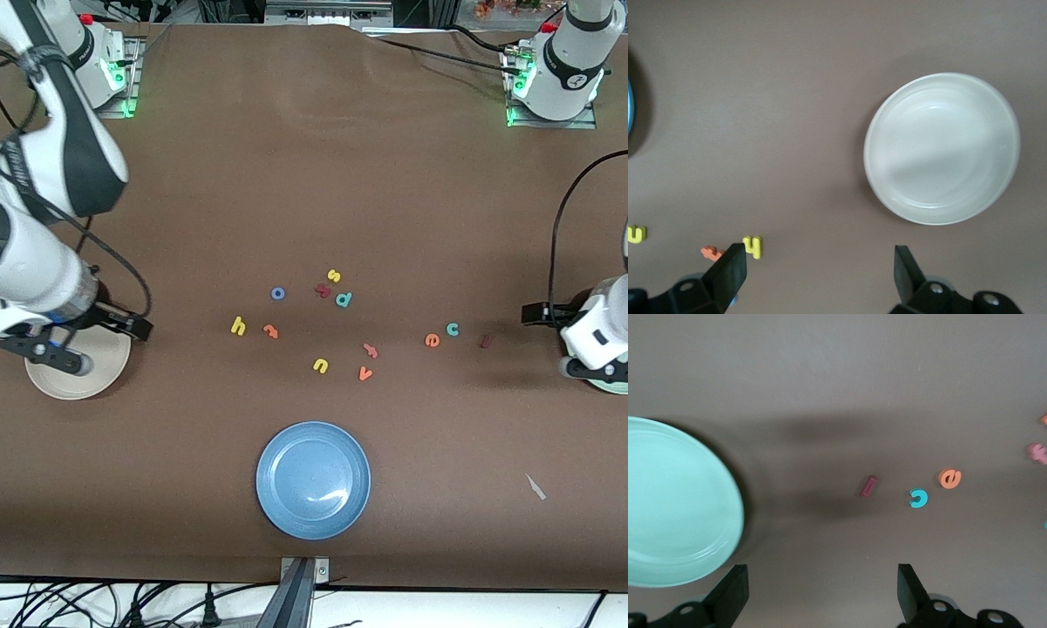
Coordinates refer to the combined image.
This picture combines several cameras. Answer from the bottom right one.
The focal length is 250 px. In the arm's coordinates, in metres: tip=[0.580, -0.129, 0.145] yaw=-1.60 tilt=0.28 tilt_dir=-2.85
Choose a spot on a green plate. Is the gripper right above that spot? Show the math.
Green plate: at (673, 504)
Spot straight below the gripper: (819, 483)
Gap right in the image ~ -0.166 m
Gap up in the image ~ -0.013 m
Image right, in the arm's axes = (cos(yaw), sin(yaw)) = (cos(-1.60), sin(-1.60)) = (-0.029, -1.000)
Image up, in the arm's axes = (-sin(yaw), cos(yaw)) = (1.000, -0.029)
Move = gap right * image right + gap up * image up = -0.166 * (-0.029, -1.000) + (-0.013) * (1.000, -0.029) = (-0.008, 0.166) m
Goal = tip + move = (0.580, -0.129) + (-0.008, 0.166) = (0.572, 0.037) m
Length of the move = sqrt((-0.008)**2 + 0.166**2) = 0.166 m
Lined up (within 0.02 m)? 0.166 >= 0.02, so no
